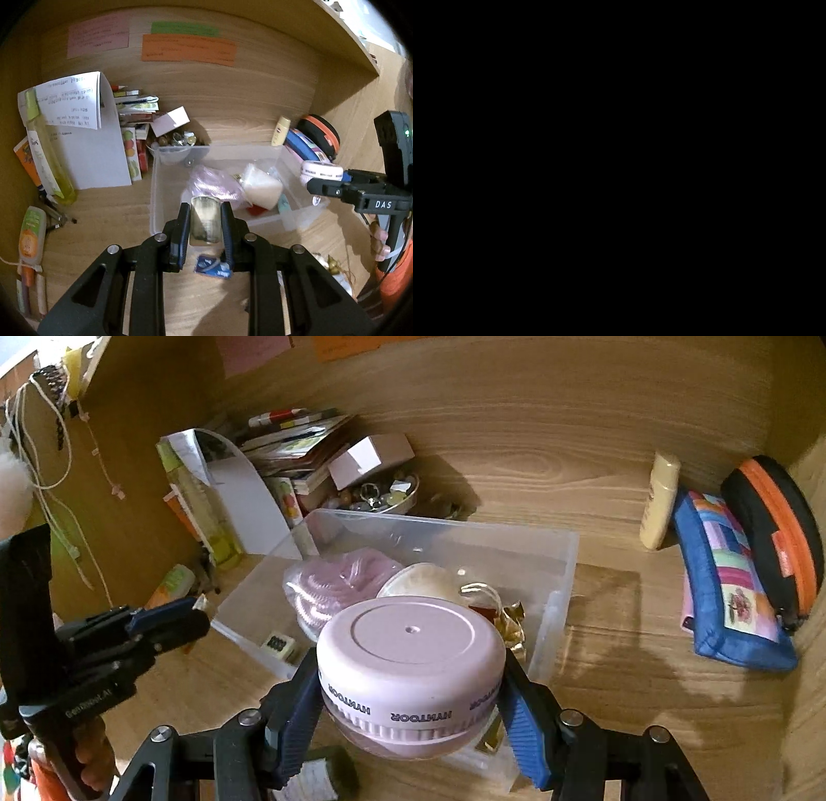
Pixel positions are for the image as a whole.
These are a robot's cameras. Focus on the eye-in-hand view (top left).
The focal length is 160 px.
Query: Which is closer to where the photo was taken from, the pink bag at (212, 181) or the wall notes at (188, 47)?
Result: pink bag
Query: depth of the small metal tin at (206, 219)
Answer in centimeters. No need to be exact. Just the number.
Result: 12
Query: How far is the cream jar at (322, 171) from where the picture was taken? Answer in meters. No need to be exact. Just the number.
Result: 0.14
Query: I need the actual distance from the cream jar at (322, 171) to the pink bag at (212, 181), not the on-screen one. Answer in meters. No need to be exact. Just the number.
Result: 0.14
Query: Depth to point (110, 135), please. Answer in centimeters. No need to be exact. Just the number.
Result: 21
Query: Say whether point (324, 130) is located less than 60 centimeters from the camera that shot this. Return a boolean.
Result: True
